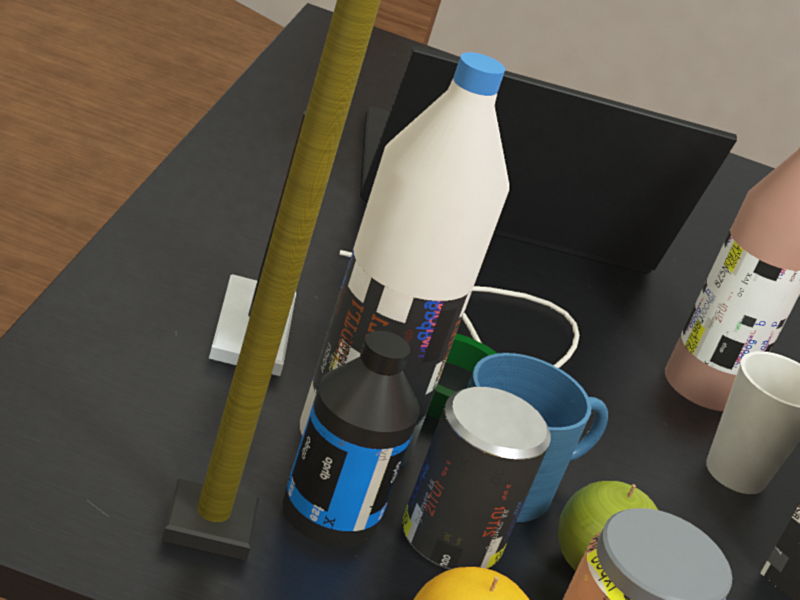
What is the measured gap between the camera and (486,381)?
1045 mm

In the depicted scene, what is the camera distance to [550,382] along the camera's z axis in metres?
1.049

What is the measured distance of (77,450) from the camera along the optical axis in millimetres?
948

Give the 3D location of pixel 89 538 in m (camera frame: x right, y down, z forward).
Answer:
(-0.197, 0.151, 0.881)

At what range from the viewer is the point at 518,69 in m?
3.750

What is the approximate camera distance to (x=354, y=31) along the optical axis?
730mm

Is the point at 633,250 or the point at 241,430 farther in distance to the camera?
the point at 633,250

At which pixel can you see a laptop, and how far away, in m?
(572, 163), 1.312 m

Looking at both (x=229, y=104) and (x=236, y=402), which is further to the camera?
(x=229, y=104)

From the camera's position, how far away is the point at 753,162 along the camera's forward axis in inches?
69.70

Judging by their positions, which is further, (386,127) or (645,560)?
(386,127)

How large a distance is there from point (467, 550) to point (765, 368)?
0.343 m

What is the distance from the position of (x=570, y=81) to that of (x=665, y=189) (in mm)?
2406

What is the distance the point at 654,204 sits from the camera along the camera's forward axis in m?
1.342

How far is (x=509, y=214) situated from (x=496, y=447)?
0.508 meters

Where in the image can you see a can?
(475, 478)

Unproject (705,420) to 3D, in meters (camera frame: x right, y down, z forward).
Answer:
(0.266, 0.105, 1.213)

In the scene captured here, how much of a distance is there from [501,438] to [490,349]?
0.856ft

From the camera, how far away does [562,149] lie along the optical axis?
129.9 centimetres
